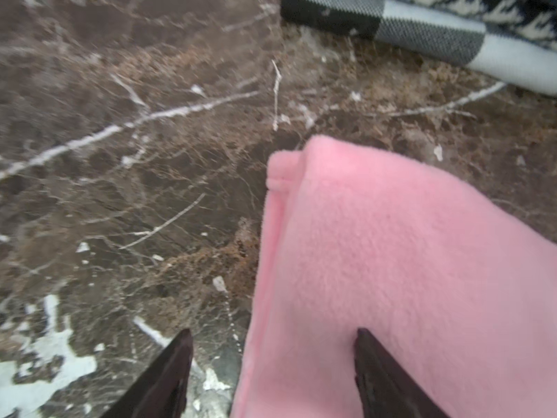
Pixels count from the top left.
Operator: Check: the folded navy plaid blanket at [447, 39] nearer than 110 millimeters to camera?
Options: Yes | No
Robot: No
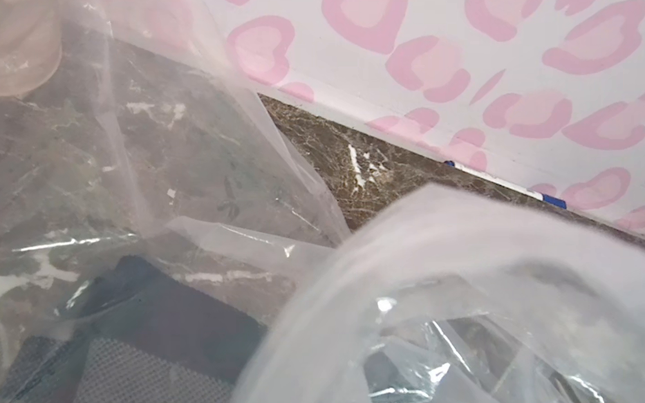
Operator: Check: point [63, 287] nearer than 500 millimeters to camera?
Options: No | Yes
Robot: Yes
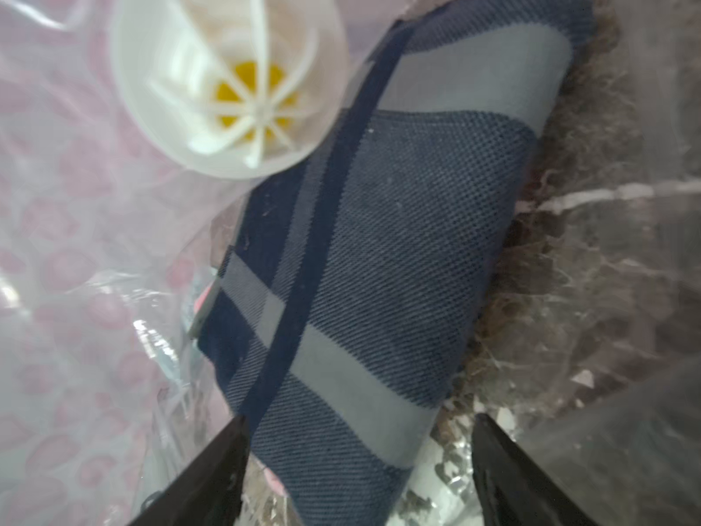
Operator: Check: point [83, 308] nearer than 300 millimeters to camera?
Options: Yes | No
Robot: No
